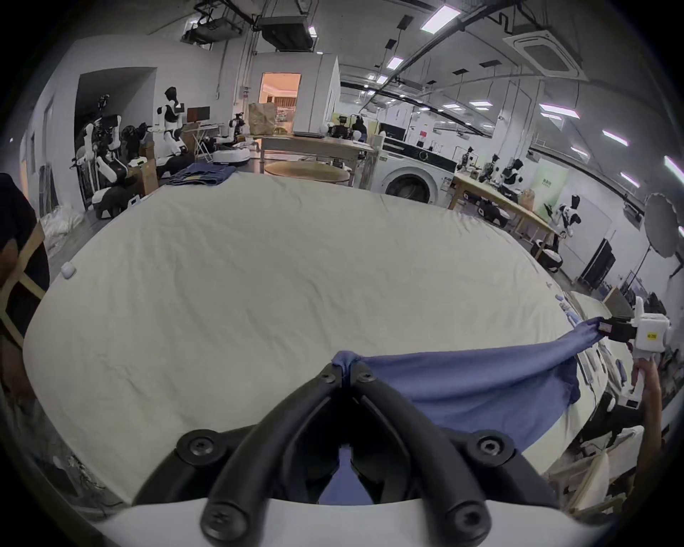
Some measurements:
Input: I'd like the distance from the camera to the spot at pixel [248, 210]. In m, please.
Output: 0.522
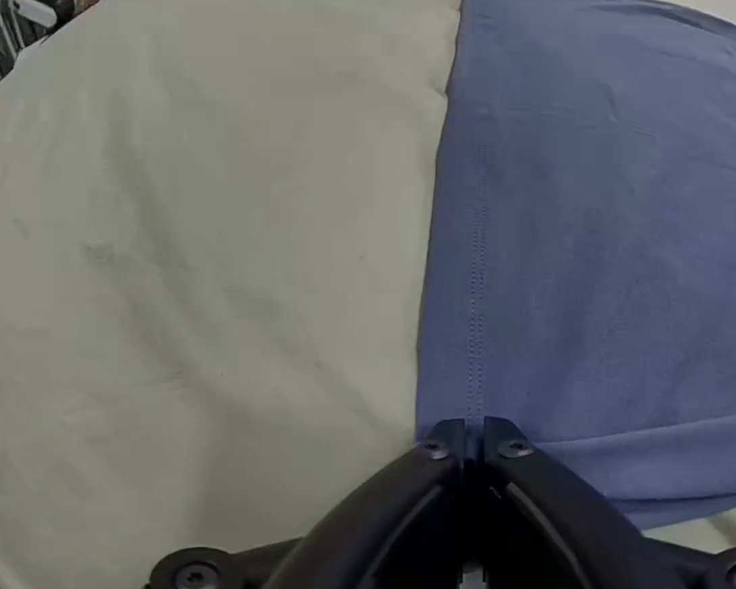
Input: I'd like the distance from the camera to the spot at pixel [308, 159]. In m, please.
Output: 0.168
